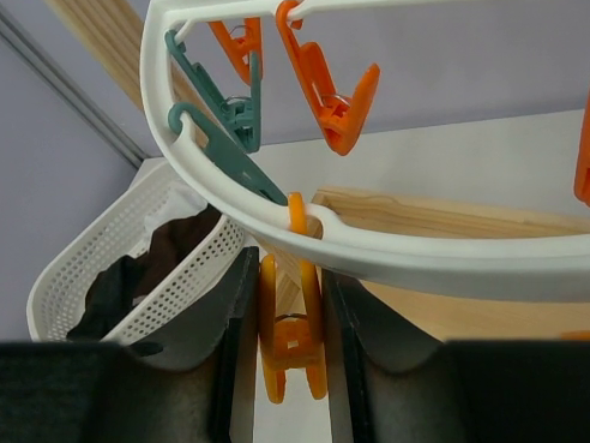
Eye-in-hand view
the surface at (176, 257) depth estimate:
0.703 m
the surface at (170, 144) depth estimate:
0.167 m
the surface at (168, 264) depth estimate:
0.701 m
